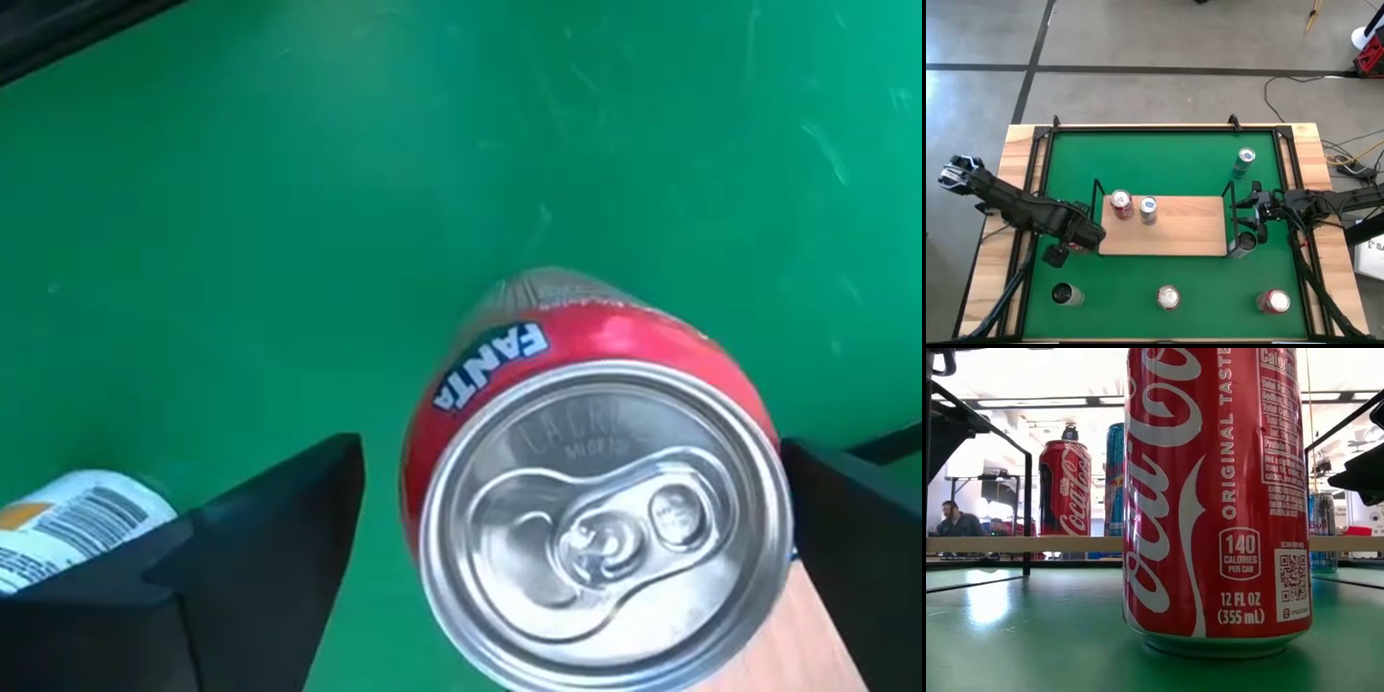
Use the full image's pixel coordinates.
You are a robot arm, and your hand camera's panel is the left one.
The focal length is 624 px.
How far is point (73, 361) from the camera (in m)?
0.207
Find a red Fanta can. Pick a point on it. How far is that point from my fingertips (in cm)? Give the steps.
Where the fingertips would meet: pixel (571, 461), depth ≈ 11.0 cm
Red Fanta can: pixel (597, 511), depth ≈ 8.9 cm
Ahead = object depth - fingertip depth = 8.9 - 11.0 = -2.1 cm
Right of the fingertips ≈ 0.2 cm
Down from the fingertips ≈ 0.4 cm
Distance = √(ahead² + right² + down²) = √((-2.1)² + 0.2² + 0.4²) = 2.1 cm
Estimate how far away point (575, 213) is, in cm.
19.6
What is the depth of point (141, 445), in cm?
21.2
